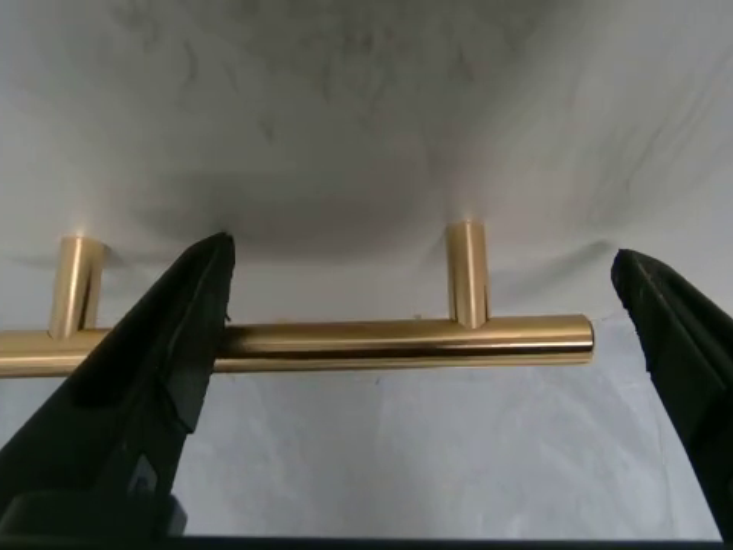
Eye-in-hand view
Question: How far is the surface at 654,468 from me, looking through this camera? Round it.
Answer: 19 inches

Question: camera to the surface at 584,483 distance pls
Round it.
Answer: 19 inches

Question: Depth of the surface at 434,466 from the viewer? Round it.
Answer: 19 inches

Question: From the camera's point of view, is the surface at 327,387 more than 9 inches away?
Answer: yes

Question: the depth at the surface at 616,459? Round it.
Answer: 19 inches

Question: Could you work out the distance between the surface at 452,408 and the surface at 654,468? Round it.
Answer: 8 inches

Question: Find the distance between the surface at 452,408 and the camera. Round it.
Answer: 20 inches

